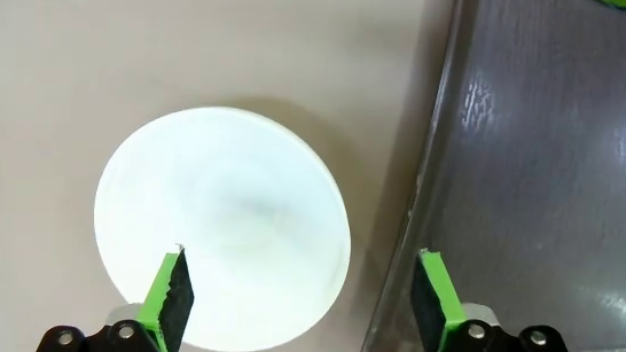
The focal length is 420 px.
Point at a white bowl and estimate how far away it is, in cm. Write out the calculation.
Position in the image: (220, 182)
Edges: (114, 152), (333, 301)
Apparent size = √((333 - 114)² + (301 - 152)²) = 265 px
True size ≈ 11.0 cm
Distance = focal length · true size / apparent size = 420 · 11.0 / 265 = 17.4 cm
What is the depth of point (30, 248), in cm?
23.7
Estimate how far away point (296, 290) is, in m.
0.168
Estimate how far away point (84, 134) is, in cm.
21.4
